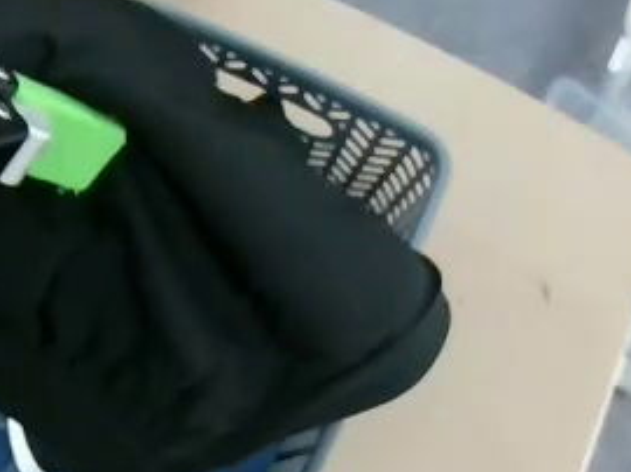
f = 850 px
Guess how far the basket at x=379, y=155 is from the lens.
Options: 10 inches | 5 inches | 38 inches | 20 inches
-> 20 inches
What depth would a depth sensor at the camera report for the surface at x=587, y=445?
Options: 22 inches | 13 inches
-> 22 inches
what depth is the surface at x=319, y=148 at
Options: 75 inches | 21 inches | 39 inches | 11 inches
-> 21 inches
Say the depth of the surface at x=89, y=164.
Options: 9 inches | 5 inches | 16 inches
-> 9 inches
What depth would a depth sensor at the camera report for the surface at x=188, y=26?
Options: 9 inches | 18 inches
-> 18 inches
What's the distance from my viewpoint to the surface at x=181, y=419?
Options: 6 inches | 10 inches | 3 inches | 18 inches
-> 10 inches
The surface at x=290, y=384 to the basket at x=379, y=155, how far?
Options: 11 inches | 16 inches
-> 11 inches
So how far away from us is the surface at x=295, y=185 in this picture?
Options: 5 inches | 9 inches
-> 9 inches
